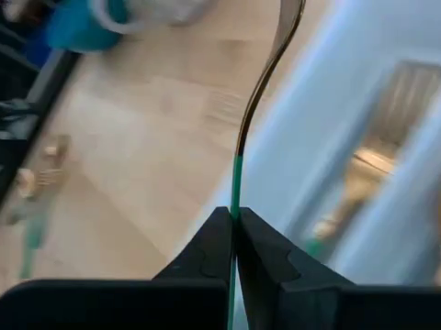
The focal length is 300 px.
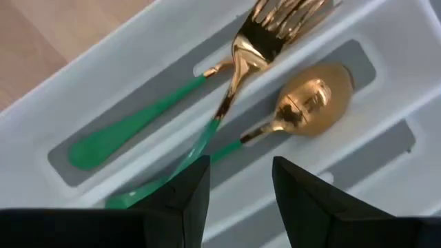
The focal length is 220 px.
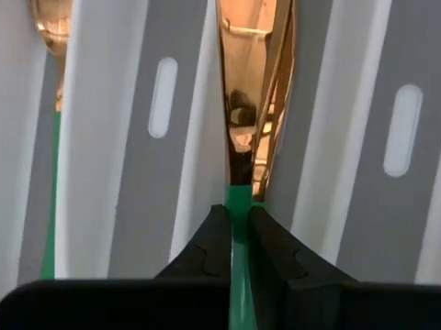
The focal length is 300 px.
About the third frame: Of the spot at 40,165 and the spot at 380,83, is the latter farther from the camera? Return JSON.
{"estimate": false}
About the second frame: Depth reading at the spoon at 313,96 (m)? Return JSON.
{"estimate_m": 0.148}
